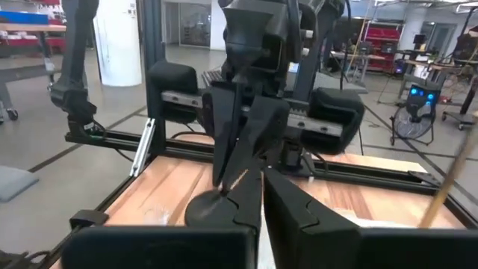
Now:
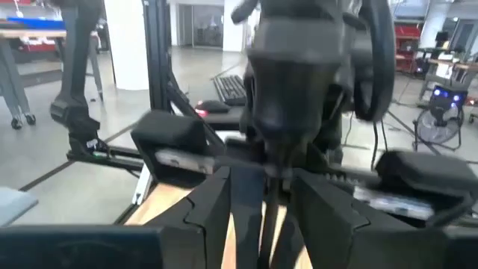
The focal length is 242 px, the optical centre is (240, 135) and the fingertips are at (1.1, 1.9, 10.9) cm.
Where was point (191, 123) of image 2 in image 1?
[188, 68]
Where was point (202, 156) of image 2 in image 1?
[195, 95]
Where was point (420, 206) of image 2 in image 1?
[335, 126]
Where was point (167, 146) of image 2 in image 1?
[171, 89]
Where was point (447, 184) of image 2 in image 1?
[345, 104]
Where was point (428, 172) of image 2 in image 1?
[335, 98]
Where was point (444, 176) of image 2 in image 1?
[343, 98]
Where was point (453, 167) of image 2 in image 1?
[351, 94]
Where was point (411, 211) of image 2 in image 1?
[330, 129]
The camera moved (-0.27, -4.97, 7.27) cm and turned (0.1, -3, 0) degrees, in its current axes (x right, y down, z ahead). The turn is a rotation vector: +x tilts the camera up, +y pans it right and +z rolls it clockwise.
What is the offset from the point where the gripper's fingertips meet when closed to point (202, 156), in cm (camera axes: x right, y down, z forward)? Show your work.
Match in image 1: (195, 95)
Lens distortion: small
With the camera's turn undone = (195, 95) rotated by (-0.1, 3, 0) degrees = (208, 96)
Parallax in y = 96 − 156 = -60 px
Pixels from centre = 96 − 135 = -39 px
Depth = (focal length × move down − pixels from centre × move ahead) ÷ parallax = (242 × (-4.97) − (-39) × 7.27) ÷ (-60) = (-1202.74 − (-283.53)) ÷ (-60) = -919.21 ÷ (-60) = 15.3 cm
Right of the camera = (x − centre x) × depth ÷ focal length = (202 − 240) × 15.3 ÷ 242 = -2.4 cm
Down from the camera = (y − centre y) × depth ÷ focal length = (156 − 135) × 15.3 ÷ 242 = 1.3 cm
Offset = (right, down, depth) − fingertips = (-2.4, 1.3, 15.3) − (1.1, 1.9, 10.9) = (-3.5, -0.6, 4.4) cm
If I closed now, would that point be between the fingertips? no
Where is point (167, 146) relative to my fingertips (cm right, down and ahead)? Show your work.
Match in image 1: (171, 89)
Lens distortion: small
With the camera's turn undone = (171, 89) rotated by (-0.1, 3, 0) degrees = (185, 90)
Parallax in y = 90 − 146 = -56 px
Pixels from centre = 90 − 135 = -45 px
Depth = (focal length × move down − pixels from centre × move ahead) ÷ parallax = (242 × (-4.97) − (-45) × 7.27) ÷ (-56) = (-1202.74 − (-327.15)) ÷ (-56) = -875.59 ÷ (-56) = 15.6 cm
Right of the camera = (x − centre x) × depth ÷ focal length = (167 − 240) × 15.6 ÷ 242 = -4.7 cm
Down from the camera = (y − centre y) × depth ÷ focal length = (146 − 135) × 15.6 ÷ 242 = 0.7 cm
Offset = (right, down, depth) − fingertips = (-4.7, 0.7, 15.6) − (1.1, 1.9, 10.9) = (-5.8, -1.2, 4.7) cm
If I closed now, would that point be between the fingertips? no
